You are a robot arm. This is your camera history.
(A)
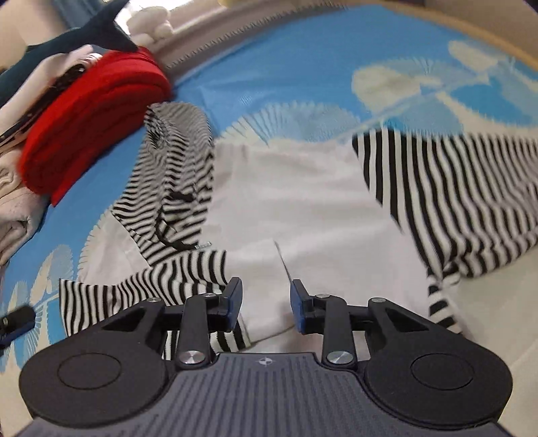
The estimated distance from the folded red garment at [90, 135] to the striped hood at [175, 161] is 404 mm.
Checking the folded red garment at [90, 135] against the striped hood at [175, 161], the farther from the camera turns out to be the folded red garment.
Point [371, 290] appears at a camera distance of 199 mm.
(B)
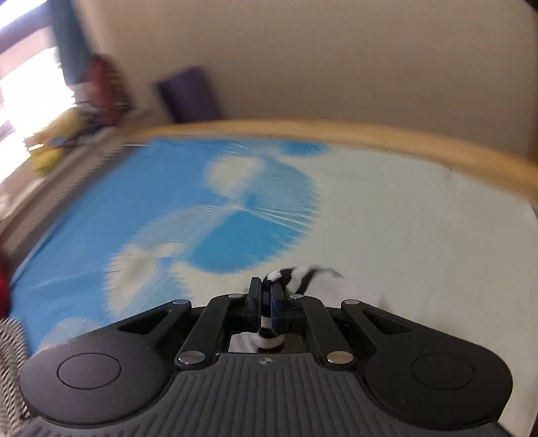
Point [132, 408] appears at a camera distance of 36 mm.
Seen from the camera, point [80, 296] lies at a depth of 353 mm.
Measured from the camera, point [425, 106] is 555 mm away.
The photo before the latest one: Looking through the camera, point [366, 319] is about 85 mm away.
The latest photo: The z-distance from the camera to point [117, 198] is 580 mm.
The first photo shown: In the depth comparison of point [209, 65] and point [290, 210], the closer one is point [290, 210].
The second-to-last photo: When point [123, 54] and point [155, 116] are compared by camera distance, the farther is point [123, 54].
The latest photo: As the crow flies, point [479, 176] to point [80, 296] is 708 mm.
